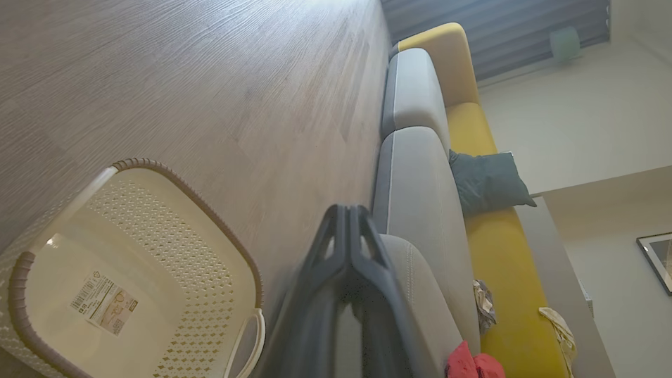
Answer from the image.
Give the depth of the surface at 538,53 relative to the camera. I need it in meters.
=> Its depth is about 3.13 m.
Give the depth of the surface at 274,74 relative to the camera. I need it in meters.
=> Its depth is about 1.03 m.
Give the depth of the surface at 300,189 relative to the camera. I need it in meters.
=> Its depth is about 1.03 m.
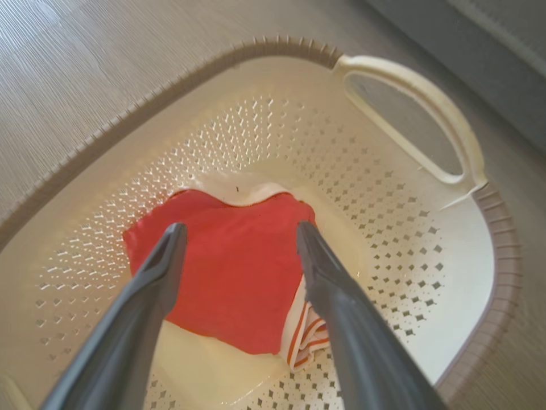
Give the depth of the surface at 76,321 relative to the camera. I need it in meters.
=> Its depth is about 0.22 m.
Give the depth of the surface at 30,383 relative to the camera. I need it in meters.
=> Its depth is about 0.17 m.
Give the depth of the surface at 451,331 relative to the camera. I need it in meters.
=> Its depth is about 0.17 m.
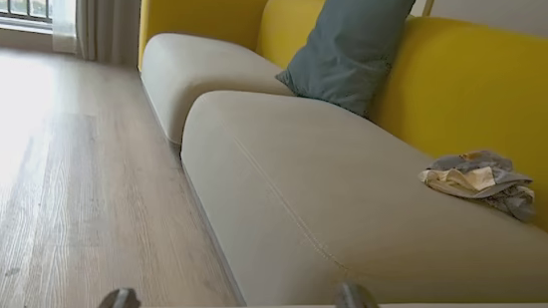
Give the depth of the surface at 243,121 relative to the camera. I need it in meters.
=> Its depth is about 1.25 m.
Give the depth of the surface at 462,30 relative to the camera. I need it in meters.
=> Its depth is about 1.36 m.
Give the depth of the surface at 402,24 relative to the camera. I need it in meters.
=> Its depth is about 1.52 m.
